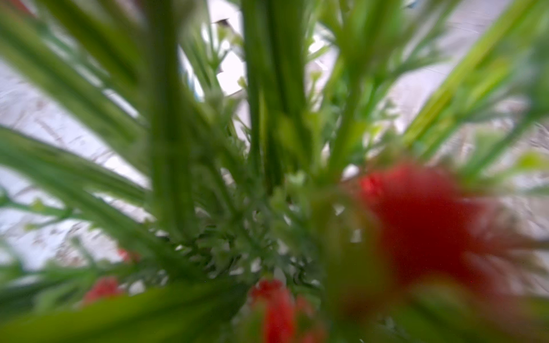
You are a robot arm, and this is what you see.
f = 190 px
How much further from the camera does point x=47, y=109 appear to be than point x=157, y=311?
13.2 cm

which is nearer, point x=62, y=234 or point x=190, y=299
point x=190, y=299

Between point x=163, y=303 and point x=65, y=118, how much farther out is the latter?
12.6 cm

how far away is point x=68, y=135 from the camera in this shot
18.2 cm

